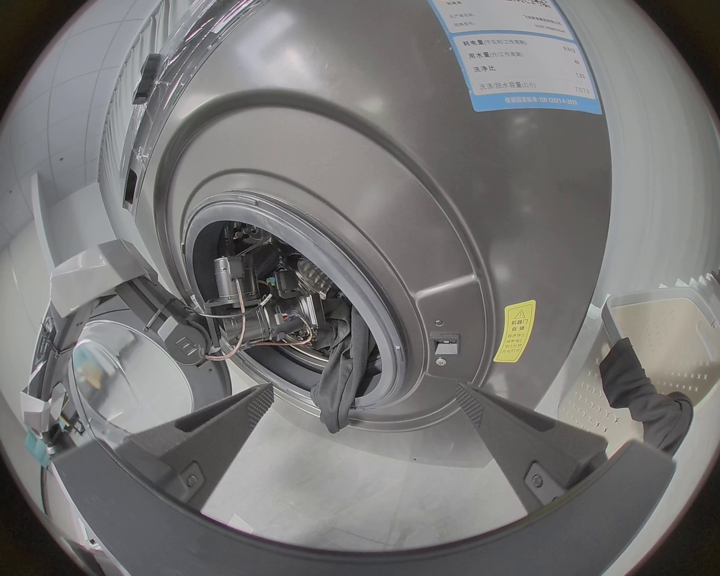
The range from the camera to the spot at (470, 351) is 129 millimetres.
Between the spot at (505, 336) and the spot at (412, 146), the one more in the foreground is the spot at (412, 146).
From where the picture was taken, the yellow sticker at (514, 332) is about 102 millimetres away.
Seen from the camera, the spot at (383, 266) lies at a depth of 122 millimetres.
